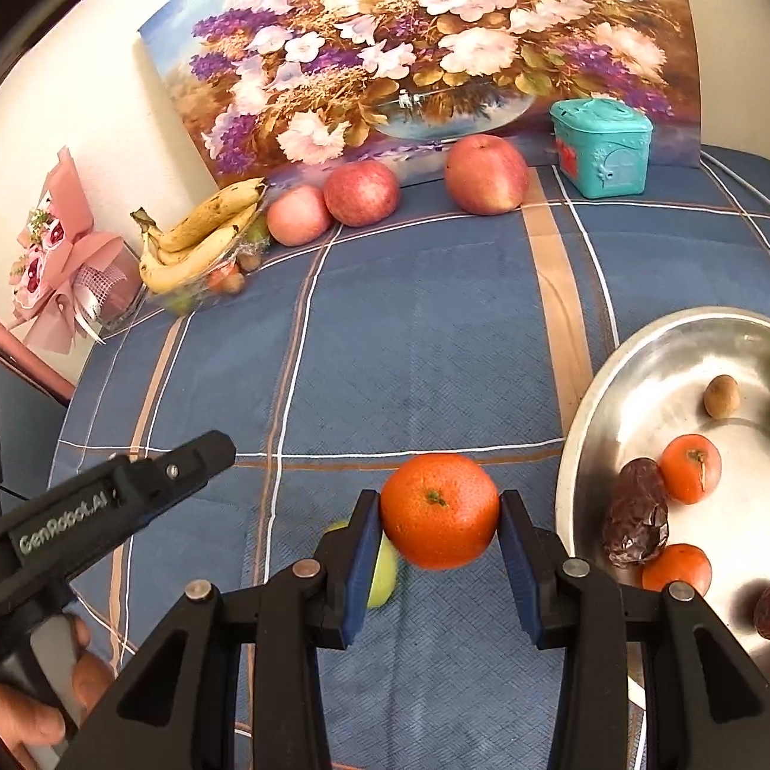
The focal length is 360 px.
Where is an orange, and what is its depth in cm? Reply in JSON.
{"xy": [439, 501], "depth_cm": 10.8}
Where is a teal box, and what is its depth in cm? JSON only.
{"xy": [603, 140], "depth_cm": 21.9}
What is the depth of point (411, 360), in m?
0.25
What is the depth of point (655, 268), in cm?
22.1
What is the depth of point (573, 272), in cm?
23.7
